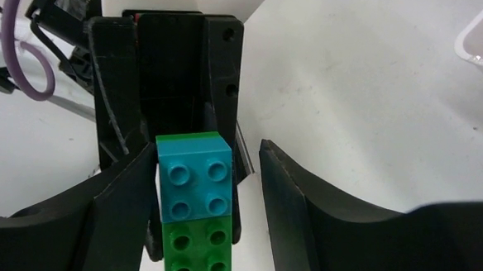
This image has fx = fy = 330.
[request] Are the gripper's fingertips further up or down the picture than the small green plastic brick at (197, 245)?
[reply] Up
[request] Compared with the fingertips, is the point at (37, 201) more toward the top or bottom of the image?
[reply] Bottom
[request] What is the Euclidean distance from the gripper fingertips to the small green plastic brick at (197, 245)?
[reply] Around 46 millimetres
